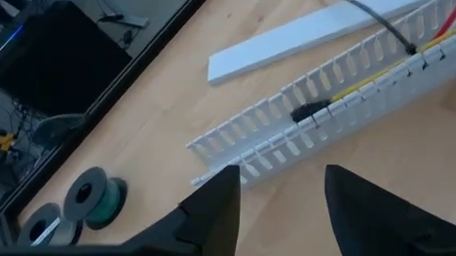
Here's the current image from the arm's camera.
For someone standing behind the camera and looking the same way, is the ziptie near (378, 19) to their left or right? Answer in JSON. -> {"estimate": "right"}
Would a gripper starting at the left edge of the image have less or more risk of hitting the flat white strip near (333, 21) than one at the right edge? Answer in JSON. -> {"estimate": "less"}
